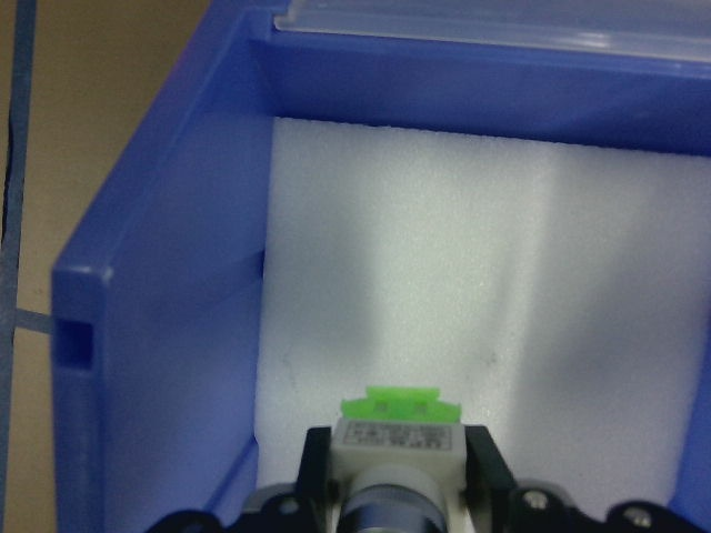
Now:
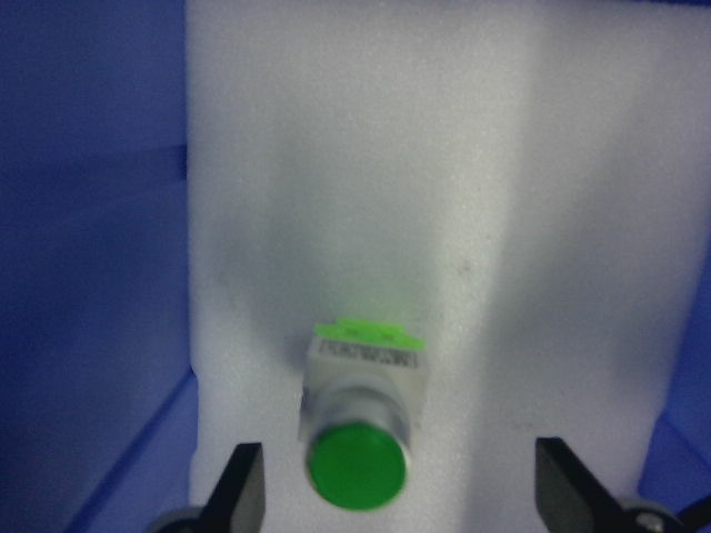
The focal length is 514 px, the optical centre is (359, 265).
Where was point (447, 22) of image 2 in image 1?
[477, 163]
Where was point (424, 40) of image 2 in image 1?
[459, 176]
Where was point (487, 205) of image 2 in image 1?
[510, 308]
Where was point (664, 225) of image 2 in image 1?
[664, 330]
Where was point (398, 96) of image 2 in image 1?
[437, 218]
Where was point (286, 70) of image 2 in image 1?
[348, 196]
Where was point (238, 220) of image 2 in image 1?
[302, 312]
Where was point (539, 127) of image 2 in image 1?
[554, 246]
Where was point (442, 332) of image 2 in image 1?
[472, 414]
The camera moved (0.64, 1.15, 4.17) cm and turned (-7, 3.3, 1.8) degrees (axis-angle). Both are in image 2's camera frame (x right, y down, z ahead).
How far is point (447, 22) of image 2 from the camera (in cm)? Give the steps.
In image 1: (477, 163)
Lens distortion: small
Corrected for the turn = (477, 163) rotated by (7, -3.3, -1.8) degrees = (445, 94)
Disparity in y = 94 - 22 = 72 px
Pixels from centre = 94 - 265 = -171 px
Depth = (focal length * move down - pixels from centre * move ahead) / disparity = (514 * 1.15 - (-171) * 4.17) / 72 = (591.1 - (-713.07)) / 72 = 1304.17 / 72 = 18.1 cm
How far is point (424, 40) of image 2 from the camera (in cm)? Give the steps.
In image 1: (459, 176)
Lens distortion: small
Corrected for the turn = (459, 176) rotated by (7, -3.3, -1.8) degrees = (427, 108)
Disparity in y = 108 - 40 = 68 px
Pixels from centre = 108 - 265 = -157 px
Depth = (focal length * move down - pixels from centre * move ahead) / disparity = (514 * 1.15 - (-157) * 4.17) / 68 = (591.1 - (-654.69)) / 68 = 1245.79 / 68 = 18.3 cm
